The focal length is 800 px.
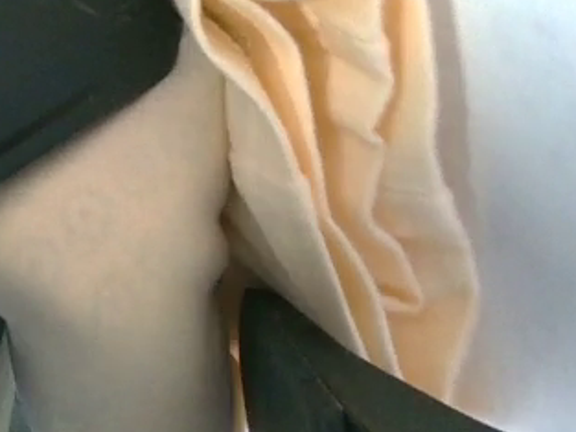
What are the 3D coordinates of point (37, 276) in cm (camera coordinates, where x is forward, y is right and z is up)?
(10.8, -3.5, -0.9)

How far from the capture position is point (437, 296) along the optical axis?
122mm

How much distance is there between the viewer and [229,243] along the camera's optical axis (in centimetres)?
12.7

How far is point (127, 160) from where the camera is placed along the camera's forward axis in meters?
0.111

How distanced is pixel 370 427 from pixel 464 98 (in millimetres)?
43

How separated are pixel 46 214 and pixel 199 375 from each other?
37 mm

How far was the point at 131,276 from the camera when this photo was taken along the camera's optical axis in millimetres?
113

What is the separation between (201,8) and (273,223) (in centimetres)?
3.2

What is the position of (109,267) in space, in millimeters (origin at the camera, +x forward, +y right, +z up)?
(111, -25, -7)

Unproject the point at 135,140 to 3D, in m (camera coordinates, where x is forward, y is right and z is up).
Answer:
(0.112, -0.022, 0.011)

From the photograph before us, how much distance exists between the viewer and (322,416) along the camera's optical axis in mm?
90

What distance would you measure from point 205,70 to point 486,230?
45 mm

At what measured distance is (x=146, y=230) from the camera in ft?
0.369

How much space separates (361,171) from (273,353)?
2.9cm

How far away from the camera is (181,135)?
0.375 ft

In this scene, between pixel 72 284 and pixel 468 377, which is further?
pixel 468 377

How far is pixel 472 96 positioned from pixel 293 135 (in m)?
0.023

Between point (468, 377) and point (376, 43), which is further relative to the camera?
point (468, 377)

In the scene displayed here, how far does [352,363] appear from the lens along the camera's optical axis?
10.6cm

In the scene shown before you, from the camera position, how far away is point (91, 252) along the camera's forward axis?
11.0 centimetres
